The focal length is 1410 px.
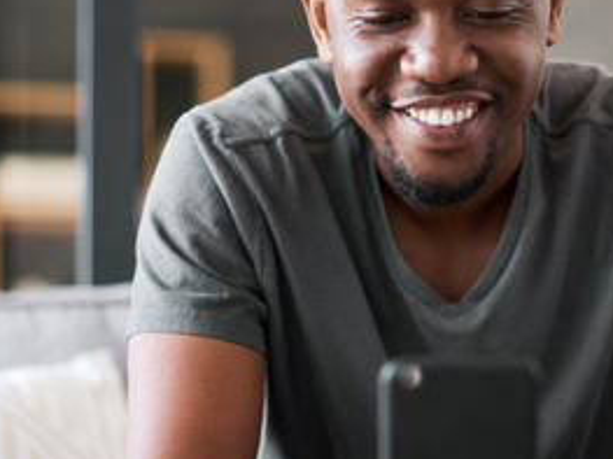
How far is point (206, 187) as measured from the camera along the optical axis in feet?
3.91

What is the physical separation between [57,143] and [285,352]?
3618 mm

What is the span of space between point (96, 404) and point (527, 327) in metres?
0.54

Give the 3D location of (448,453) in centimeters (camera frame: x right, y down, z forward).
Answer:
(7, 11, 70)

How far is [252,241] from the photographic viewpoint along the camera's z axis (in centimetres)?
117

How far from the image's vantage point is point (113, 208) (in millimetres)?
2064

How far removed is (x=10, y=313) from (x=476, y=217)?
683 millimetres

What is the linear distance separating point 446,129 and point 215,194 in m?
0.20

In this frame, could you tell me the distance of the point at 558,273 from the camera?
47.2 inches

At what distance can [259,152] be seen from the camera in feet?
4.00

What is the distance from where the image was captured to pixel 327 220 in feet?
3.92

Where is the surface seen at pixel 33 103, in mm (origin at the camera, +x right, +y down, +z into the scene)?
(-874, -400, 4682)

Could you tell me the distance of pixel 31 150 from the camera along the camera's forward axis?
469 centimetres

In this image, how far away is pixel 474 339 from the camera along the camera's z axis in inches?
46.3

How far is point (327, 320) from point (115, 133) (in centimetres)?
98

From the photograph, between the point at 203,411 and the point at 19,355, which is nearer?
the point at 203,411

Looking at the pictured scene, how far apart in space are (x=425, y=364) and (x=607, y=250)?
0.57 m

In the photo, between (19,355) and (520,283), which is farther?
(19,355)

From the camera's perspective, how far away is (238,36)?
14.8 feet

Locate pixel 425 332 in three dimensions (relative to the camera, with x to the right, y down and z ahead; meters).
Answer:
(0.10, 0.09, 1.18)
